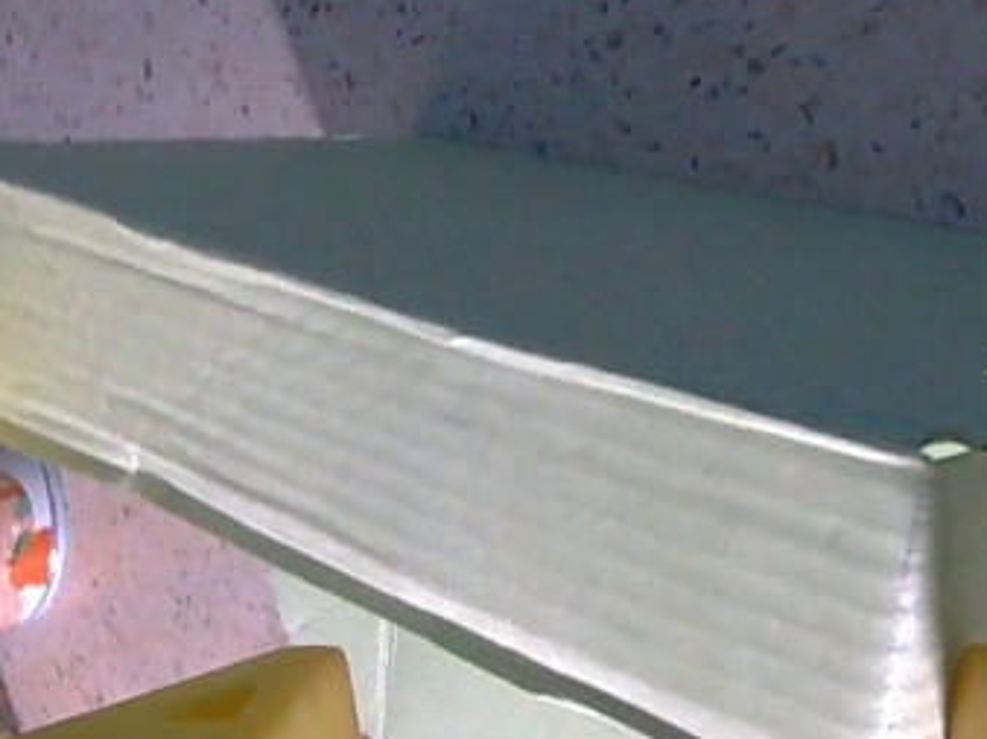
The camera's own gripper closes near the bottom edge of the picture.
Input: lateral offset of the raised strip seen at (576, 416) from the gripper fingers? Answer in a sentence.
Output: The off-center distance of the raised strip seen at (576, 416) from the gripper centerline is 0.3 inches to the left.
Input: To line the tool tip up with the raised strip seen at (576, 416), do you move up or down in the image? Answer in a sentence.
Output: Seen from the hand camera, aiming at the raised strip seen at (576, 416) calls for a shift up.
